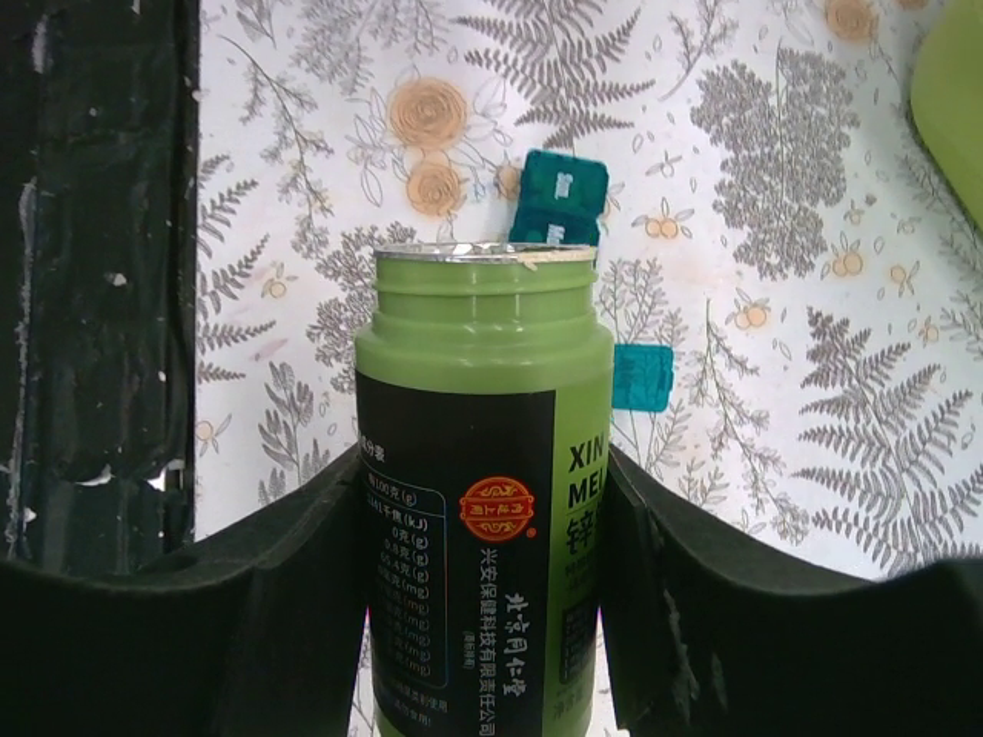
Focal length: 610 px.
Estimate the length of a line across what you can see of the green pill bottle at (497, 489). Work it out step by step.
Real size ≈ 4.3 cm
Edges: (364, 489), (602, 489)
Size in pixels = 602 - 364 = 238 px
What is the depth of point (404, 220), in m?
0.29
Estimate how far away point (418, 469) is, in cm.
9.9
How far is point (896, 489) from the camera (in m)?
0.28
